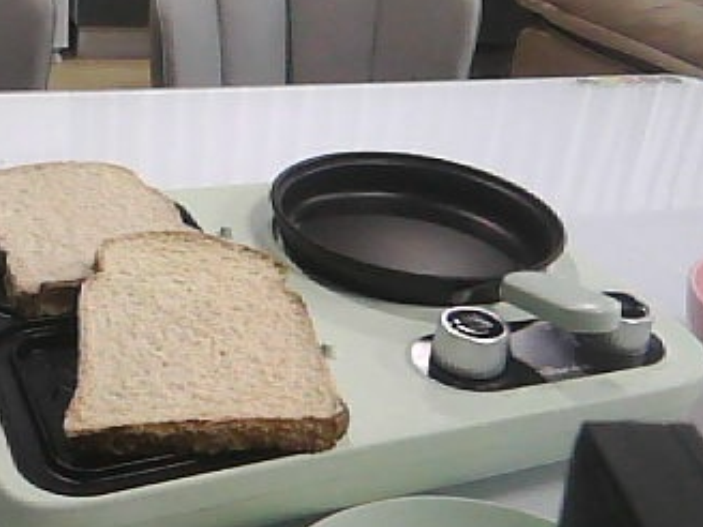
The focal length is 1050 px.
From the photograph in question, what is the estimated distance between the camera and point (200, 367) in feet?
1.41

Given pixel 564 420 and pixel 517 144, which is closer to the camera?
pixel 564 420

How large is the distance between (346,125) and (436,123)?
0.09 m

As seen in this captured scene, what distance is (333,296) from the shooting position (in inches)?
20.81

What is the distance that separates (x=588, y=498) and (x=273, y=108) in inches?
33.99

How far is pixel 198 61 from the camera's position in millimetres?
1338

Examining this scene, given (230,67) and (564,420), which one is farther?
(230,67)

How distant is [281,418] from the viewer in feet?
1.33

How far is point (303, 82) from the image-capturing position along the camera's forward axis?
1501mm

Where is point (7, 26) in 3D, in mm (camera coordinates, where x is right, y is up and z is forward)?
(-401, 276, 1207)

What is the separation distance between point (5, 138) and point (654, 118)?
2.053ft

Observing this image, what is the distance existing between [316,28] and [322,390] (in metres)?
1.13

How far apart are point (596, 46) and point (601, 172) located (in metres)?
1.03

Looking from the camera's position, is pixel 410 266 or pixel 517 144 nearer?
pixel 410 266

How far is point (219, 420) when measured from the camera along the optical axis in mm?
401

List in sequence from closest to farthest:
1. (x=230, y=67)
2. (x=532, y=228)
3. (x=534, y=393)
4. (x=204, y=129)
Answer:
1. (x=534, y=393)
2. (x=532, y=228)
3. (x=204, y=129)
4. (x=230, y=67)

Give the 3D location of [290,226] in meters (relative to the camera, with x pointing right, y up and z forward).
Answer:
(-0.032, 0.020, 0.552)

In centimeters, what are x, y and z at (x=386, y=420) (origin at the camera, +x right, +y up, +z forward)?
(1.4, -6.5, 44.1)

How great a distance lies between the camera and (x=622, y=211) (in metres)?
0.84

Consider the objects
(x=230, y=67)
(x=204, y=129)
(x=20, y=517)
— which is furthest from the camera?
(x=230, y=67)

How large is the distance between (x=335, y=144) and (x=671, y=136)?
34.2 centimetres

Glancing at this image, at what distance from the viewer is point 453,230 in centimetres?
63.7

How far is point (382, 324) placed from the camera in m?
0.51
